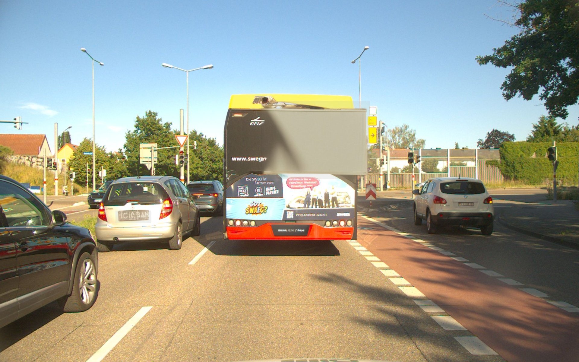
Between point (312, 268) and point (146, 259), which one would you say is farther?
point (146, 259)

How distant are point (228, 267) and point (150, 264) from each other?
1543mm

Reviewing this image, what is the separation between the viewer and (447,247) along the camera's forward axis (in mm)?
11150

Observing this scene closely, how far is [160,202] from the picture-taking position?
10.3 meters

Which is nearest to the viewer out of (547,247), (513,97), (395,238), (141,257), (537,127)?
(141,257)

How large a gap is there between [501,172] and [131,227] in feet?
212

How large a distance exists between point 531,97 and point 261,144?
9.22 meters

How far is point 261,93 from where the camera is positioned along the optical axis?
9.18 m

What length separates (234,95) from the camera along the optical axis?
9.20m

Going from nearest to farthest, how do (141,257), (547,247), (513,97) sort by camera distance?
1. (141,257)
2. (547,247)
3. (513,97)

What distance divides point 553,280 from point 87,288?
681 centimetres

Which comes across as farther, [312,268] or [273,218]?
[273,218]

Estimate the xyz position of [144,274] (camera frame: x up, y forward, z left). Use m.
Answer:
(-1.51, 8.04, 2.46)

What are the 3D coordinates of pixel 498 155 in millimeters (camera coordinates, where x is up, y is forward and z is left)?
(2908, 66478, -27926)

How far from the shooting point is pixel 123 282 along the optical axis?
7.42m

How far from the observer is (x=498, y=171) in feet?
218

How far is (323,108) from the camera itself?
9.08 m

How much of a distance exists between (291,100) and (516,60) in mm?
8433

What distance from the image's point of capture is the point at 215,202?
1939 centimetres

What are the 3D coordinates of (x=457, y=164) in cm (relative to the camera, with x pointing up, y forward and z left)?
(177, 6580, -2210)

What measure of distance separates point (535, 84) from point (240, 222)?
10.1 meters

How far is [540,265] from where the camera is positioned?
895cm

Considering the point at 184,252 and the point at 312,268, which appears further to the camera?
the point at 184,252
